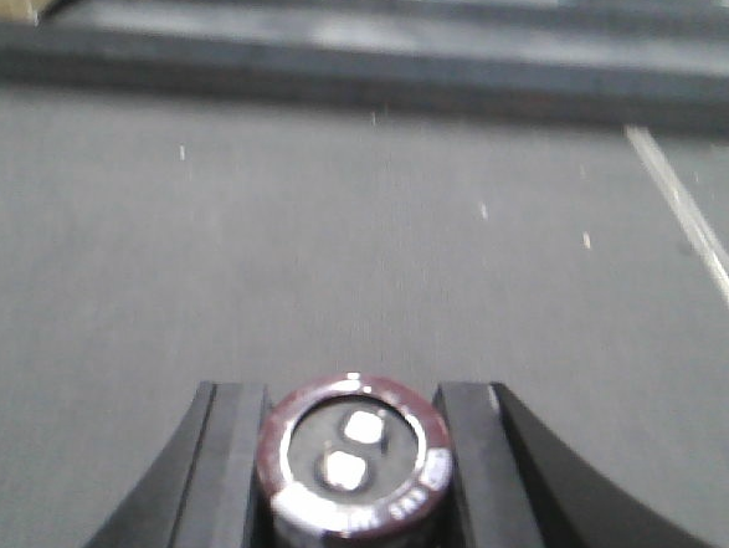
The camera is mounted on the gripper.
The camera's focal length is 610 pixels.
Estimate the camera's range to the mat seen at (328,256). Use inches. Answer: Looks like 21 in.
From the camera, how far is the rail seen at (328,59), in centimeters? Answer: Estimated at 69 cm.
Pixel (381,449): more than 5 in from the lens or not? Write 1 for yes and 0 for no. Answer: 0
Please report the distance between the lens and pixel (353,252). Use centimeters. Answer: It's about 54 cm away.
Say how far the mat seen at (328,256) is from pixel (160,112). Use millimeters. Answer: Best guess: 314 mm.
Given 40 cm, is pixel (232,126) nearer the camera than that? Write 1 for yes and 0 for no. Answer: 0
